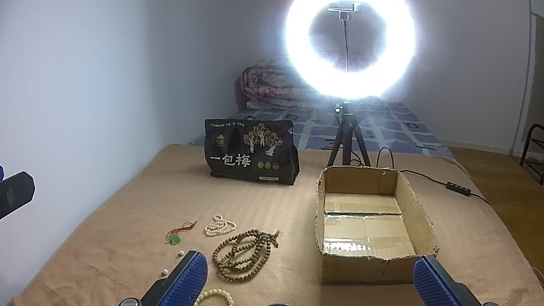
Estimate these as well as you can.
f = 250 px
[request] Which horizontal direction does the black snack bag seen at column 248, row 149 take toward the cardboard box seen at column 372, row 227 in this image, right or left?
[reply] right
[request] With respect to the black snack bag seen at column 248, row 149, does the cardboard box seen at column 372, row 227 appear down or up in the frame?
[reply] down
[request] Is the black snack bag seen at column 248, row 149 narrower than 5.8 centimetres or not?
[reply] no
